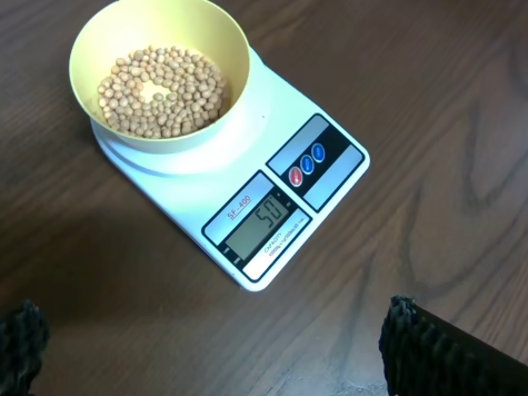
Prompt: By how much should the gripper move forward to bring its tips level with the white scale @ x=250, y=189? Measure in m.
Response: That'd be 0.178 metres.

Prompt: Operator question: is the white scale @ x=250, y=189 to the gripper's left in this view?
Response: No

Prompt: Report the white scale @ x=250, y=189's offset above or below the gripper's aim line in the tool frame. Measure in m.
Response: Go 0.044 metres down.

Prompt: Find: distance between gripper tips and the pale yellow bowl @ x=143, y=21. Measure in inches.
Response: The pale yellow bowl @ x=143, y=21 is 9.8 inches away.

